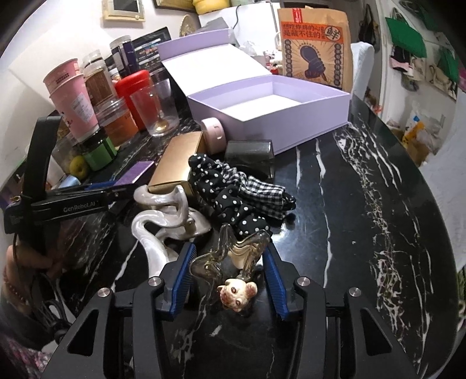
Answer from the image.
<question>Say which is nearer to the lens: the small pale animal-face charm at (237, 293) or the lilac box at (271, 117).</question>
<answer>the small pale animal-face charm</answer>
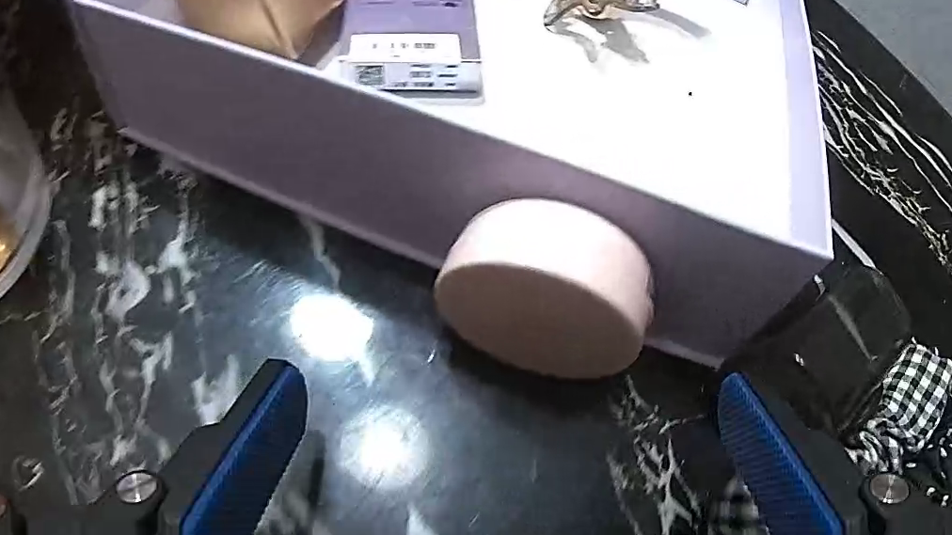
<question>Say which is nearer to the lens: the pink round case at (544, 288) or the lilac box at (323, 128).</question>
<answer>the pink round case</answer>
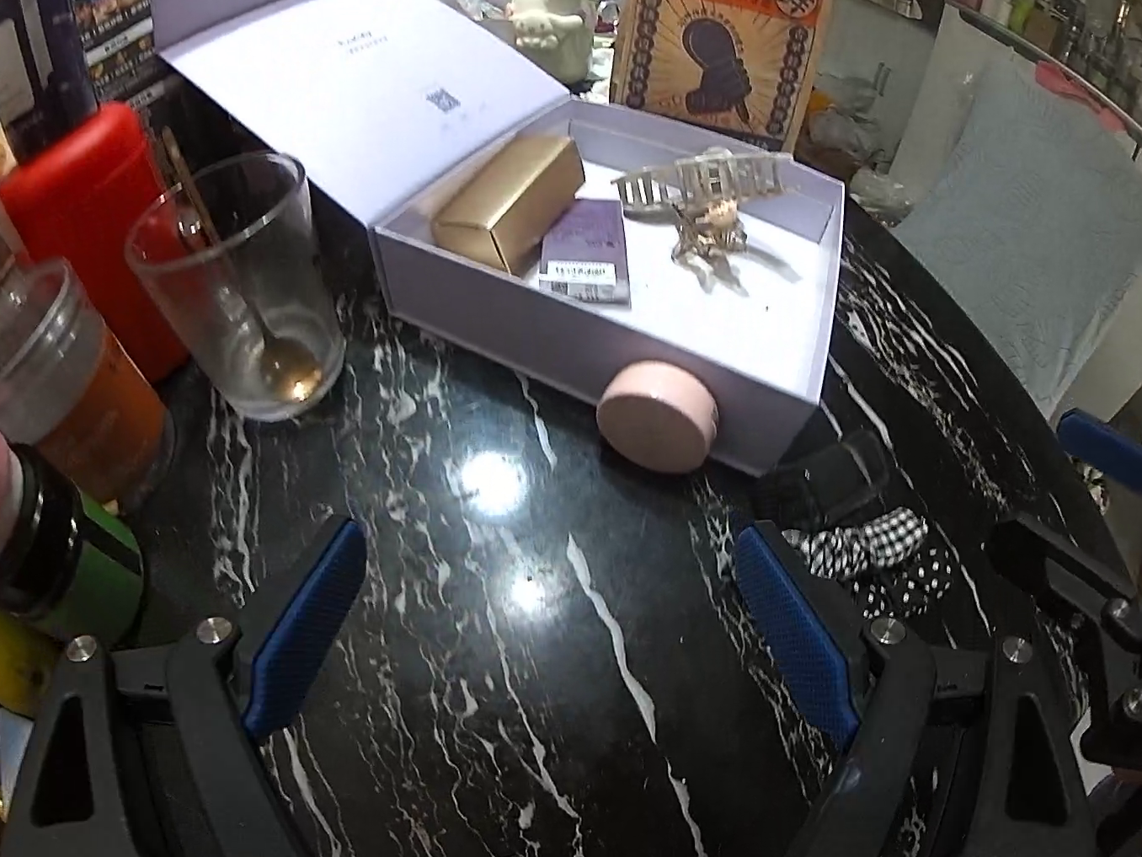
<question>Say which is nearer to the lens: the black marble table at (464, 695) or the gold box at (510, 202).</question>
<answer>the black marble table</answer>
